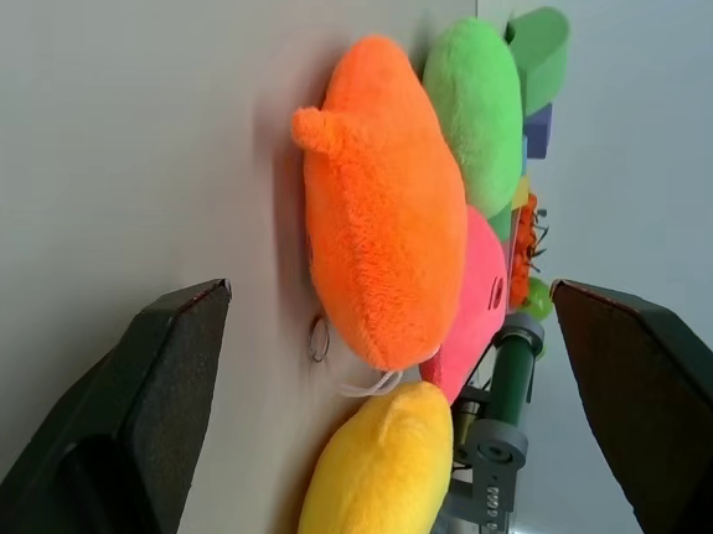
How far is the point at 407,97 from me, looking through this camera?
15.1 cm

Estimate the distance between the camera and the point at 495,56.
24.4 cm

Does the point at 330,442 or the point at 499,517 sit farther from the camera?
the point at 499,517

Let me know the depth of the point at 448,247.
16.0 cm

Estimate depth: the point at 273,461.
16.8 cm

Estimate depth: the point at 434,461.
19.8 cm

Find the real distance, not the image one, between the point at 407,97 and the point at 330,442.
13.2 cm

